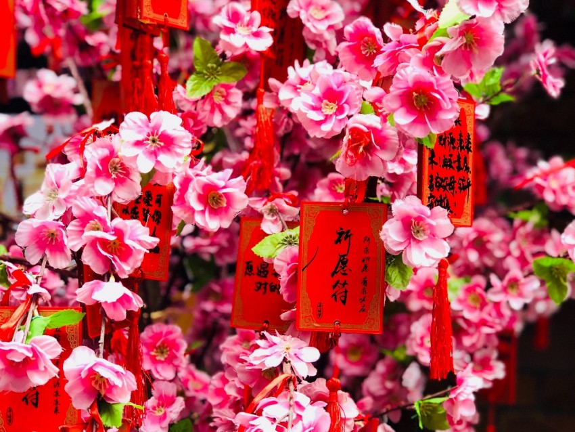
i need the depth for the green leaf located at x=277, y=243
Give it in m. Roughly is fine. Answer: 0.81 meters
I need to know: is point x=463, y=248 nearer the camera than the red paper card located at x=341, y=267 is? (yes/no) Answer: No
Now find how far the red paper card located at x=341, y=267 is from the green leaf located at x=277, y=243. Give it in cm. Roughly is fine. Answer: 7 centimeters
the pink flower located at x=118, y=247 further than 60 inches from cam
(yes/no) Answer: No
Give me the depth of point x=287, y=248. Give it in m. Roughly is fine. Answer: 0.80 meters
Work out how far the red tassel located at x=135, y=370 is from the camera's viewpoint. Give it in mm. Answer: 779 millimeters
